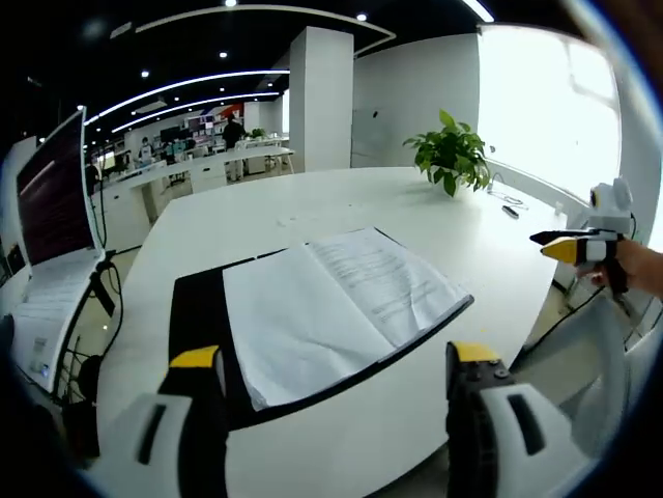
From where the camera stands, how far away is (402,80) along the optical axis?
7.900 ft

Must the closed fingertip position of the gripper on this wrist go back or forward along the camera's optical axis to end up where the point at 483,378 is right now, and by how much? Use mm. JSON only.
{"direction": "back", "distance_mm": 55}

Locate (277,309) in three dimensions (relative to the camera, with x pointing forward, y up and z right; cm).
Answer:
(31.7, -9.3, -8.7)

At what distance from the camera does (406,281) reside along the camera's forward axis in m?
0.361

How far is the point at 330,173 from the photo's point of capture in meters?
1.141

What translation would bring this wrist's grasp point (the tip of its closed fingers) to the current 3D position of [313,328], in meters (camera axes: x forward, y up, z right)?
(0.170, -0.051, -0.032)

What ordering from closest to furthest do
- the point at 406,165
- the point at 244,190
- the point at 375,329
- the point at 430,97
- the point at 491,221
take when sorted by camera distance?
the point at 375,329, the point at 491,221, the point at 244,190, the point at 430,97, the point at 406,165

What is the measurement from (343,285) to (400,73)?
3525 mm

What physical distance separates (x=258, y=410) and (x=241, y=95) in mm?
7489

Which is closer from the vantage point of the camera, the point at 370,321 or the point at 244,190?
the point at 370,321

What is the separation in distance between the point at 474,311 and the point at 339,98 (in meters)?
3.118

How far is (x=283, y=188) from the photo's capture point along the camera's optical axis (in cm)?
89.5

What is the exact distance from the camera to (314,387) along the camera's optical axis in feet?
0.695

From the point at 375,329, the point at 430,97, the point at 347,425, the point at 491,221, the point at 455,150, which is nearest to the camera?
the point at 347,425

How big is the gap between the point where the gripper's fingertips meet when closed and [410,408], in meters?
0.166

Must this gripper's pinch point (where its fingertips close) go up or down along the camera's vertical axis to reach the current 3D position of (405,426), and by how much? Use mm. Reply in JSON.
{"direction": "down", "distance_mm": 135}

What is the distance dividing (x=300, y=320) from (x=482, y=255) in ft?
1.502

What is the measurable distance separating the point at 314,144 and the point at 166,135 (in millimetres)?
4354

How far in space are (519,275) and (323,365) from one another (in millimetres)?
491

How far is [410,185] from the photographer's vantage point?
3.231ft

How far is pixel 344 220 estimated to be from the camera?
0.603m

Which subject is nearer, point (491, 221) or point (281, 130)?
point (491, 221)

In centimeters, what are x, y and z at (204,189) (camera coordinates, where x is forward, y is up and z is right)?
(200.0, 64.2, -139.6)

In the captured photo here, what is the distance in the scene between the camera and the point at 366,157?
351.4 cm

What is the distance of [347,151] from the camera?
303.2cm

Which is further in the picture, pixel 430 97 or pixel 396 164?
pixel 396 164

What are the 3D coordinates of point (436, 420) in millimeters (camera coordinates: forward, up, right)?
(168, -194, 116)
